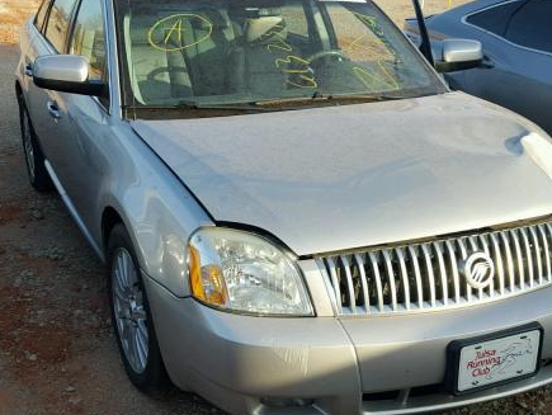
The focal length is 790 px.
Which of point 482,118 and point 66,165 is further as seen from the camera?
point 66,165

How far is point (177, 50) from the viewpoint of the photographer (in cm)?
362

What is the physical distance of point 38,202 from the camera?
542 centimetres

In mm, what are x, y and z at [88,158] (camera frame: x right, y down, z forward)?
(-856, -225, 3642)

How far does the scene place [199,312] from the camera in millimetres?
2509

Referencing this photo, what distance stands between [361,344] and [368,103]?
1493 mm

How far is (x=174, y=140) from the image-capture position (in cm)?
310

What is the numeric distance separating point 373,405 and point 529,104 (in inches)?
123

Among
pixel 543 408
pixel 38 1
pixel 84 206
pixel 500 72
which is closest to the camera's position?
pixel 543 408

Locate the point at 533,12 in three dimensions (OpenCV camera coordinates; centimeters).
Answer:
(176, -133, 536)

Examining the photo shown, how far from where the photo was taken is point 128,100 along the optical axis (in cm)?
343

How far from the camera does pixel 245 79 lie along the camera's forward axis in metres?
3.62

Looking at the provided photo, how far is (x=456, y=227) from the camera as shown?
8.51 ft

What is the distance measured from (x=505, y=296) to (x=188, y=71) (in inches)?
69.1

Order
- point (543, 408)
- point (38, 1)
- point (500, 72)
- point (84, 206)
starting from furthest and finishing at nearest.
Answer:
point (38, 1) > point (500, 72) > point (84, 206) > point (543, 408)

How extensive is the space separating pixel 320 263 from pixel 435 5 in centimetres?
2289

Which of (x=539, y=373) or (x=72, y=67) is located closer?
(x=539, y=373)

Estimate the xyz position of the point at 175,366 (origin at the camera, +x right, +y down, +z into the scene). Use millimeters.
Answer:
(-344, 545, 2725)

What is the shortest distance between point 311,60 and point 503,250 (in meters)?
1.56

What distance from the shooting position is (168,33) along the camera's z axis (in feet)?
12.1

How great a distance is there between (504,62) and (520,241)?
9.54 feet

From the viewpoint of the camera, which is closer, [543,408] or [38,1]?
[543,408]

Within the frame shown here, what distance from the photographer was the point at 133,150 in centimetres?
311
